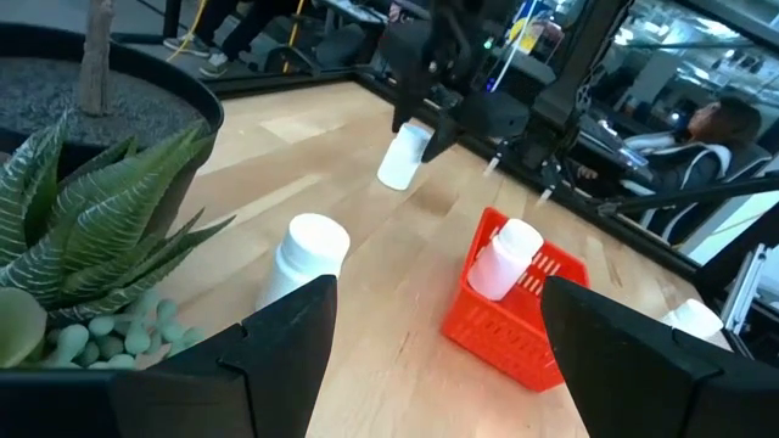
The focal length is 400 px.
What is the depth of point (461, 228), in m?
0.477
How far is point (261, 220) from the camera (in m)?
0.328
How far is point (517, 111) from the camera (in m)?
0.391
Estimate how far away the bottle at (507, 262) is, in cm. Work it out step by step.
Actual size ≈ 3.7 cm
Edges: (487, 245), (521, 273)
Size in pixels = √((521 - 487)² + (273 - 245)²) = 44 px
Distance from the camera = focal length · actual size / size in pixels = 400 · 3.7 / 44 = 33.6 cm
